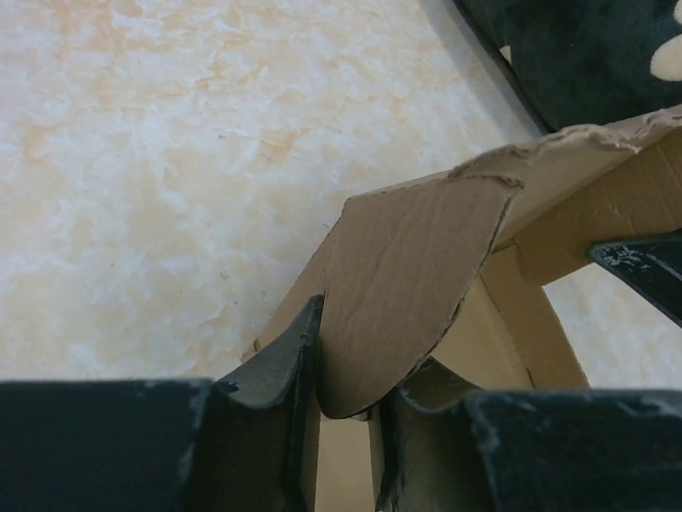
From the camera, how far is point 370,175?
1.410 feet

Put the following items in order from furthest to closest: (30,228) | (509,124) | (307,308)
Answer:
(509,124)
(30,228)
(307,308)

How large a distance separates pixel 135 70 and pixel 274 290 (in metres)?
0.236

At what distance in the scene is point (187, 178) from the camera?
1.170ft

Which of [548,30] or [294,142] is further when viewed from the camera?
[548,30]

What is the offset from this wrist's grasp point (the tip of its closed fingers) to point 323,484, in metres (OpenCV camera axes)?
(-0.018, 0.150, 0.157)

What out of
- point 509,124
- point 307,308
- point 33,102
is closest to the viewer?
point 307,308

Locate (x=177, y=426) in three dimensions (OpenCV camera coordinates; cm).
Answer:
(-1.3, 1.3, 3.2)

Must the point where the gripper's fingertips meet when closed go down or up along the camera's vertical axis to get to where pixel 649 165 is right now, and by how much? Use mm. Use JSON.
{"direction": "up", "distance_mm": 75}

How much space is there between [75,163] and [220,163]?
0.112m

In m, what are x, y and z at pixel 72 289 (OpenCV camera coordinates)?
(-0.198, 0.024, 0.298)

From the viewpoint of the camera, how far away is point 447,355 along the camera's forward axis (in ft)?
1.176

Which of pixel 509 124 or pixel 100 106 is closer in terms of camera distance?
pixel 100 106

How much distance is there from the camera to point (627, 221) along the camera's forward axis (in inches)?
10.77

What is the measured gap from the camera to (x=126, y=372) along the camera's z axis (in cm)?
29.3

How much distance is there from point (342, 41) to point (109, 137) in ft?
0.922

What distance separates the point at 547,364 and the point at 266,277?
26.4 cm

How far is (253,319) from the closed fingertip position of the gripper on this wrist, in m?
0.206

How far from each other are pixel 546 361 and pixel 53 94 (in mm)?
482

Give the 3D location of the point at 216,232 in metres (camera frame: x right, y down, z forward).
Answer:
(-0.109, -0.021, 0.351)

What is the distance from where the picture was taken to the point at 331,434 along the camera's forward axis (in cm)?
32.1

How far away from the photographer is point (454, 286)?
0.082 meters

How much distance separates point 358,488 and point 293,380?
0.925 ft

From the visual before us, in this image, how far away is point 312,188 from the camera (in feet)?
1.312

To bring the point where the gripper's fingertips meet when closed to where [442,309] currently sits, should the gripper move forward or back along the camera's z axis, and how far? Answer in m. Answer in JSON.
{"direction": "back", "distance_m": 0.067}

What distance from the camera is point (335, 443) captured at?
0.320 metres

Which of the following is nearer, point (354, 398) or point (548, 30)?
point (354, 398)
